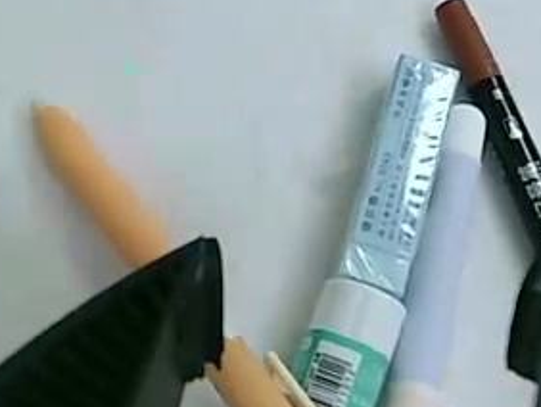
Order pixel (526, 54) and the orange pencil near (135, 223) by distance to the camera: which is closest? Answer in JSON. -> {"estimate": "orange pencil near (135, 223)"}
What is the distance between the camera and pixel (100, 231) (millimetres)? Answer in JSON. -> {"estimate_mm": 209}
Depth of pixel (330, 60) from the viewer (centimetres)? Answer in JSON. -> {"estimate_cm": 22.9}
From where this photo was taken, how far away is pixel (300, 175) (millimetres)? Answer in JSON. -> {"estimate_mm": 218}
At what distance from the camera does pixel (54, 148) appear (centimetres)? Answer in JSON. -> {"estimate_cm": 20.9}
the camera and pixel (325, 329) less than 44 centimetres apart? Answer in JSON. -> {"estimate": true}
